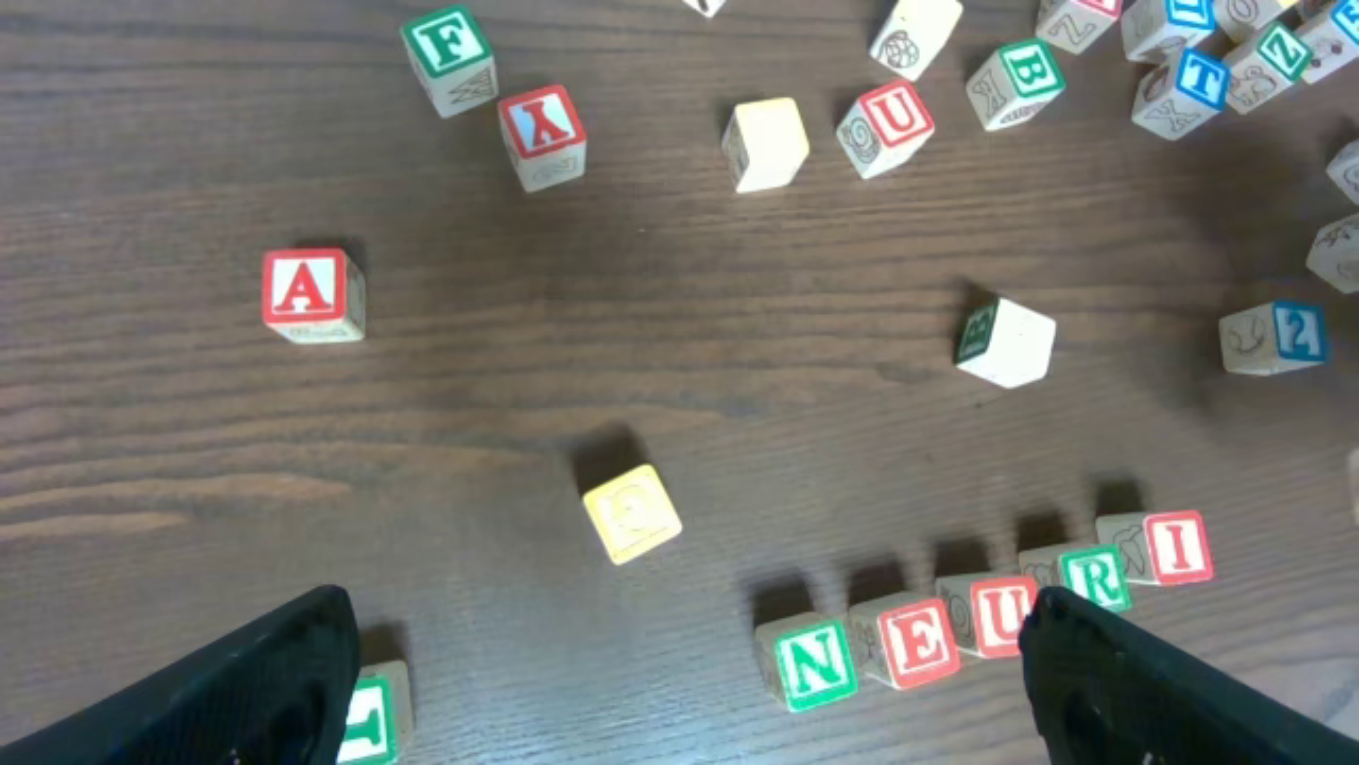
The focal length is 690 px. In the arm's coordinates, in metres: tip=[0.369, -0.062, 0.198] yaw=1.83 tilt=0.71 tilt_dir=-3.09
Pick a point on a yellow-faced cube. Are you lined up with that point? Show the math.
Yellow-faced cube: at (629, 508)
Spot straight below the gripper: (594, 576)
Offset right in the picture: about 0.011 m
Offset up in the picture: about 0.026 m
Picture right, in the arm's axes = (cos(yaw), sin(yaw)) = (cos(1.83), sin(1.83)) = (-0.256, 0.967)
Picture up, in the arm's axes = (-sin(yaw), cos(yaw)) = (-0.967, -0.256)
Move = offset right * picture right + offset up * picture up = 0.011 * (-0.256, 0.967) + 0.026 * (-0.967, -0.256) = (-0.028, 0.004) m
New position = tip + move = (0.369, -0.062) + (-0.028, 0.004) = (0.341, -0.058) m
Length of the move = sqrt((-0.028)^2 + 0.004^2) = 0.028 m
Lined up (within 0.02 m)? 0.028 >= 0.02, so no
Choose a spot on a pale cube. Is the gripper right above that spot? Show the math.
Pale cube: at (1011, 332)
Spot straight below the gripper: (594, 576)
Offset right in the picture: about 0.183 m
Offset up in the picture: about 0.109 m
Picture right, in the arm's axes = (cos(yaw), sin(yaw)) = (cos(1.83), sin(1.83)) = (-0.256, 0.967)
Picture up, in the arm's axes = (-sin(yaw), cos(yaw)) = (-0.967, -0.256)
Move = offset right * picture right + offset up * picture up = 0.183 * (-0.256, 0.967) + 0.109 * (-0.967, -0.256) = (-0.152, 0.149) m
New position = tip + move = (0.369, -0.062) + (-0.152, 0.149) = (0.217, 0.087) m
Length of the move = sqrt((-0.152)^2 + 0.149^2) = 0.213 m
Lined up (within 0.02 m)? 0.213 >= 0.02, so no
